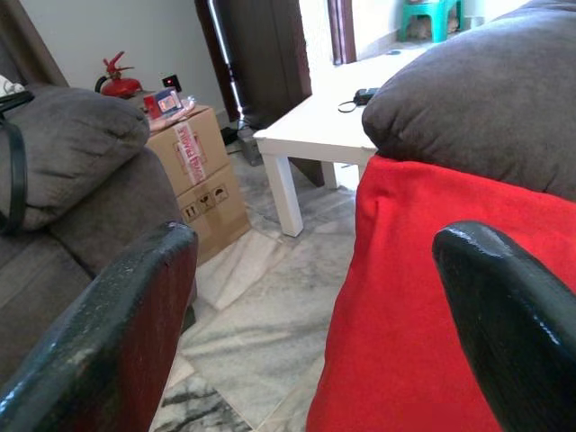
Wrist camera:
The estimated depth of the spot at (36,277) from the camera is 59.9 centimeters.
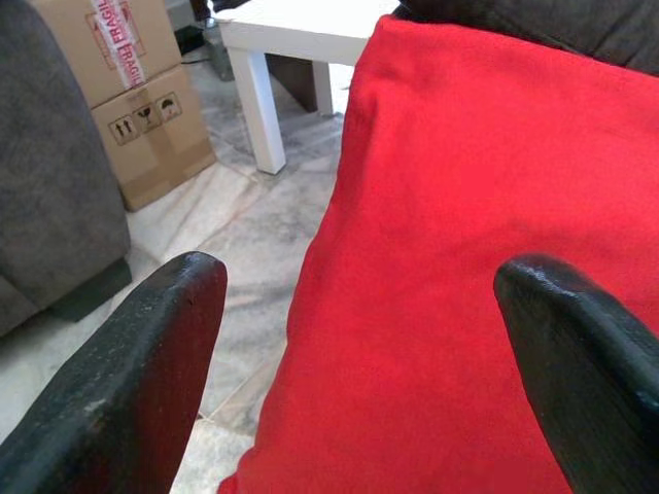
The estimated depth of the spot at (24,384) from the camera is 67.2 centimeters.
